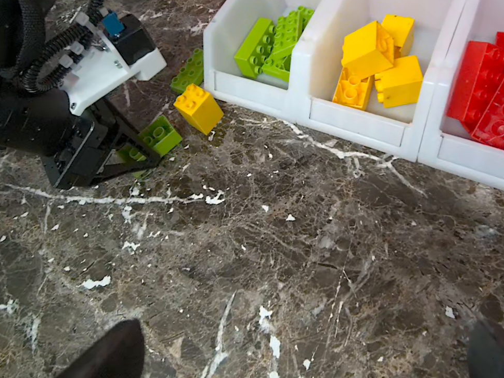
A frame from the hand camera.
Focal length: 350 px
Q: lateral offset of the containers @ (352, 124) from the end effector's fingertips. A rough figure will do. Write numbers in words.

Five centimetres right.

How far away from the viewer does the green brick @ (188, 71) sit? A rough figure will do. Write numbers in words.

Forty-five centimetres.

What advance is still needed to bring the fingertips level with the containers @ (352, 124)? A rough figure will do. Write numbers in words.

Twenty-three centimetres.

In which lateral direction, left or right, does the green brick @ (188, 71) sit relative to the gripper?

Left.

